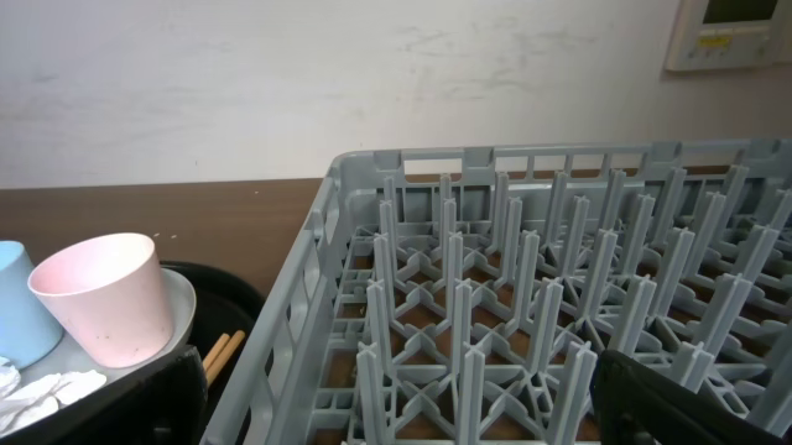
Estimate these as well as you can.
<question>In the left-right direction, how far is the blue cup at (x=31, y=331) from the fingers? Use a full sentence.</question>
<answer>In the left-right direction, the blue cup at (x=31, y=331) is displaced from the claw by 28.4 centimeters to the left.</answer>
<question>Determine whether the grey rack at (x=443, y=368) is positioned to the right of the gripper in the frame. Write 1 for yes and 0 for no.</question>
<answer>1</answer>
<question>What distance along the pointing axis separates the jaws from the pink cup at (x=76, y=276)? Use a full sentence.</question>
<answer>The fingertips would come level with the pink cup at (x=76, y=276) after a forward move of 18.4 centimeters.</answer>
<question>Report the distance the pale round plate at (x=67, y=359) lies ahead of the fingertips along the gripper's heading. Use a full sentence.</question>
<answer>The approach-axis offset between the TCP and the pale round plate at (x=67, y=359) is 17.4 centimeters.</answer>
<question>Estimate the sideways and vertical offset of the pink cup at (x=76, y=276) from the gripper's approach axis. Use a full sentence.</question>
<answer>Aligning the claw with the pink cup at (x=76, y=276) in the tool frame takes 24.2 centimeters to the left and 9.3 centimeters down.</answer>
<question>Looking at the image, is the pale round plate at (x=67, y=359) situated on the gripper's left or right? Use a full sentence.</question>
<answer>The pale round plate at (x=67, y=359) is positioned to the gripper's left.</answer>
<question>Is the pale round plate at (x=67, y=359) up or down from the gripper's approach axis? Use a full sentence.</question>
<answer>For pointing at the pale round plate at (x=67, y=359), the required vertical shift in the gripper's own frame is down.</answer>
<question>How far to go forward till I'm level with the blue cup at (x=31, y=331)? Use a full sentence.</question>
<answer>The gripper's remaining advance to be level with the blue cup at (x=31, y=331) is 17.4 centimeters.</answer>
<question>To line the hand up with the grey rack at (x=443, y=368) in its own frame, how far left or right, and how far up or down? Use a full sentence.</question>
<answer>The sideways and vertical offset from the gripper's axis to the grey rack at (x=443, y=368) is 3.5 centimeters to the right and 13.9 centimeters down.</answer>
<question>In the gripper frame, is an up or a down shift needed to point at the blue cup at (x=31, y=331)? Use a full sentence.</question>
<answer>To aim directly at the blue cup at (x=31, y=331), the end effector must shift, in its own frame, down.</answer>
